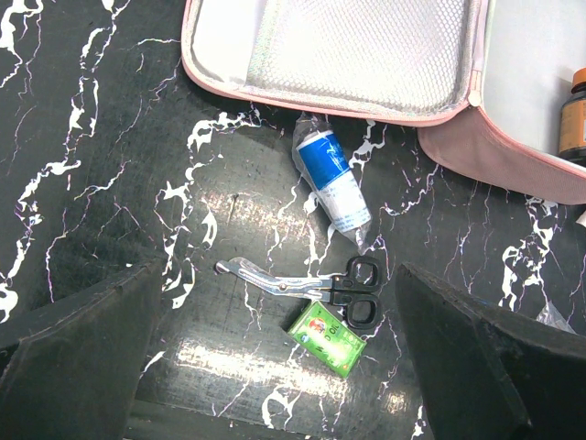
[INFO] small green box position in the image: 326,338
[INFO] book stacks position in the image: no book stacks in view
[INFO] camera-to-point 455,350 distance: 10.1 cm
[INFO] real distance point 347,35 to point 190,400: 30.1 cm
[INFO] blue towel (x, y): not found
